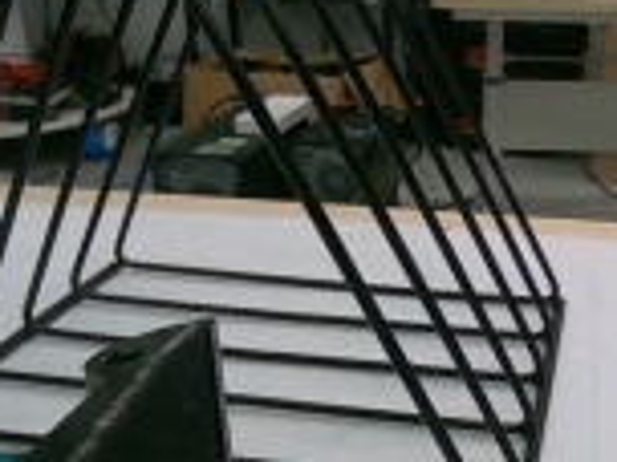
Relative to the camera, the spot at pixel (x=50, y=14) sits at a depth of 338.1 cm.
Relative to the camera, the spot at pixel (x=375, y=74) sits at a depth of 274.2 cm.
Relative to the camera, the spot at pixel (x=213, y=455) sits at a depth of 9.6 cm.
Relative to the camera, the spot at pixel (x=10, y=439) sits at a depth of 27.7 cm.
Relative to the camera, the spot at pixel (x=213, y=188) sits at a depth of 164.2 cm.
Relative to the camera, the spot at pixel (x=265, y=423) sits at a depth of 27.7 cm.
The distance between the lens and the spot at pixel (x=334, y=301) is 35.7 cm.
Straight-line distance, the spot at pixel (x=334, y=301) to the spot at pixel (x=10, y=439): 13.1 cm.
